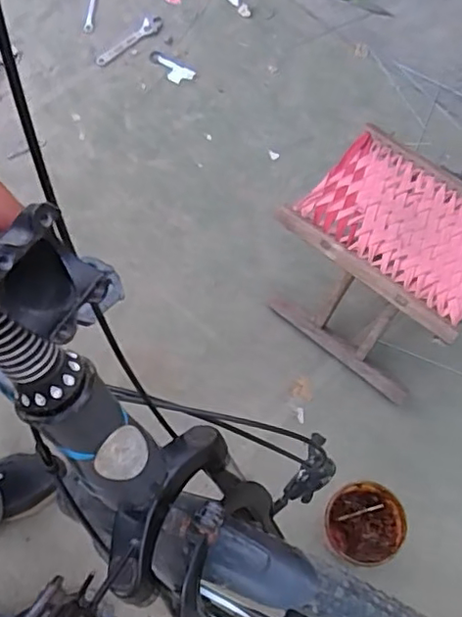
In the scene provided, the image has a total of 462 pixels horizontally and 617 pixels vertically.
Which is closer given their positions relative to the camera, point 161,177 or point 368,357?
point 368,357

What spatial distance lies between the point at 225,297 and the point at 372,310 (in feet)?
0.925

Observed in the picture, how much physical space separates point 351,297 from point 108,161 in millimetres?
586

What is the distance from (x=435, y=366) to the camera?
1.047m

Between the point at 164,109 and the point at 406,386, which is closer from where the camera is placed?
the point at 406,386

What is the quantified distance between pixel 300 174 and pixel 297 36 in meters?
0.337

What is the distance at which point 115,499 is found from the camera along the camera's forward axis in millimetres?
412

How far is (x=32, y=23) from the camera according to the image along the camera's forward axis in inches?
56.13

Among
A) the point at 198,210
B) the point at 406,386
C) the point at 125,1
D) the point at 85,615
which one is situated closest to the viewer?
the point at 85,615

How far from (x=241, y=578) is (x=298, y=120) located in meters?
1.056

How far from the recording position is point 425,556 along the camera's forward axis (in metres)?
0.963

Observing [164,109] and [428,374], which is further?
[164,109]

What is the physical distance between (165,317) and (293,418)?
0.310 meters

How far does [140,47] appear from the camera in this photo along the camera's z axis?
4.554 feet

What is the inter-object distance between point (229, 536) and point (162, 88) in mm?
1118

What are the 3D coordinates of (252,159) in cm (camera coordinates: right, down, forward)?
(4.5, -31.0, 125.6)

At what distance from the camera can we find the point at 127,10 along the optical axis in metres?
1.456

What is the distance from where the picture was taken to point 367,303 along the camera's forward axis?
1.120 metres

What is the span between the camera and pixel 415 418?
1.017 metres

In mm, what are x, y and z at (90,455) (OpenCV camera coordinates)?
(-88, 93, 373)

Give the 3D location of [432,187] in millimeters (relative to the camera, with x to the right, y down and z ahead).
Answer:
(300, -179, 877)

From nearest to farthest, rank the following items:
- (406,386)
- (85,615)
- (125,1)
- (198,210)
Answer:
(85,615), (406,386), (198,210), (125,1)

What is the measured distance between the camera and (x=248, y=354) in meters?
1.102
